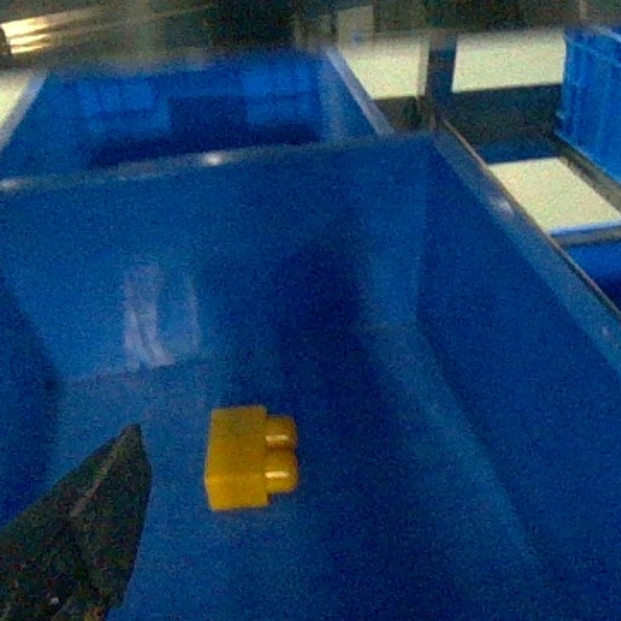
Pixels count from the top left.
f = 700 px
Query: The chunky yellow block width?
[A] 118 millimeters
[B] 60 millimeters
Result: B
